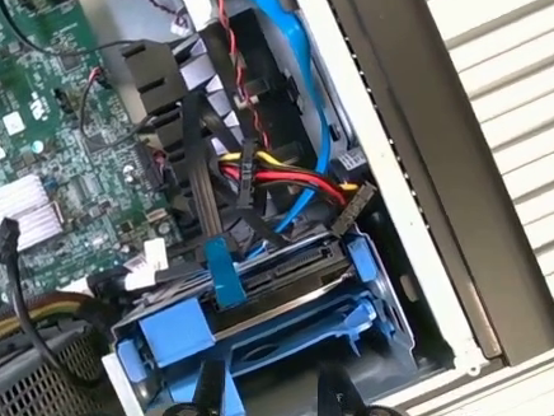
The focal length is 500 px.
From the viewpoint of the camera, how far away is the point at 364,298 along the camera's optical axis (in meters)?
0.234

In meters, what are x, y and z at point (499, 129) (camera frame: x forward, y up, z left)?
(0.379, 0.057, -0.161)

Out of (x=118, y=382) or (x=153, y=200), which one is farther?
(x=153, y=200)

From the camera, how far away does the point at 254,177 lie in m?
0.170

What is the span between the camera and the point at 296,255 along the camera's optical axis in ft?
0.725

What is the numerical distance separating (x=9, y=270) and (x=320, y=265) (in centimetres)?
16.8

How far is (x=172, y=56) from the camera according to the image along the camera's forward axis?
269mm

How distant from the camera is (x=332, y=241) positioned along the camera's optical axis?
217 mm

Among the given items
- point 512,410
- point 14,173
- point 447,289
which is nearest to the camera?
point 447,289

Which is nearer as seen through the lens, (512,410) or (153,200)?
(153,200)

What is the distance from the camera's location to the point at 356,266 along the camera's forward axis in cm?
20.8

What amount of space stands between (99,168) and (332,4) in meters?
0.209

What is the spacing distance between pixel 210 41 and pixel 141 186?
12.1 cm

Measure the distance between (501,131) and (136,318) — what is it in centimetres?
29.9

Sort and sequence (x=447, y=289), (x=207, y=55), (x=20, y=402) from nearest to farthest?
(x=447, y=289)
(x=20, y=402)
(x=207, y=55)

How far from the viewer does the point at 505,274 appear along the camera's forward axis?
0.197 meters

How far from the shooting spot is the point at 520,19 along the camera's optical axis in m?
0.380

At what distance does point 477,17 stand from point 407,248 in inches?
10.05

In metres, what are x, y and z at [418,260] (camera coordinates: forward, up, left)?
(0.197, -0.020, -0.054)

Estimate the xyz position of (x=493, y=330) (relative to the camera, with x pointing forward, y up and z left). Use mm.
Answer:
(197, -47, -83)

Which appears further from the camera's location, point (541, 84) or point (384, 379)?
point (541, 84)

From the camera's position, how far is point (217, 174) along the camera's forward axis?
0.180 m

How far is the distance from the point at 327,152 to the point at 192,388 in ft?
0.402
